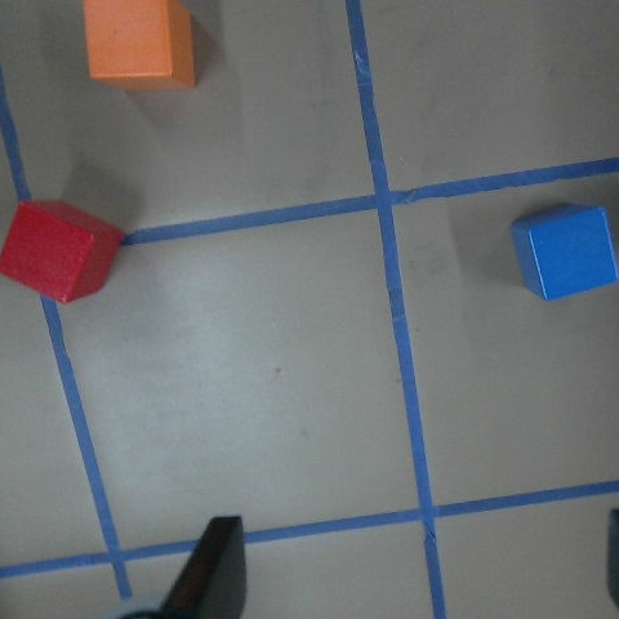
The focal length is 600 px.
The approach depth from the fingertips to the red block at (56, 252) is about 0.222 m.
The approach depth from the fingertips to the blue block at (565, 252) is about 0.223 m.
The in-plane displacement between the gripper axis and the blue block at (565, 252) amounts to 0.105 m right and 0.074 m up.
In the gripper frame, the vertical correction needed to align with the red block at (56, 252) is 0.074 m up.
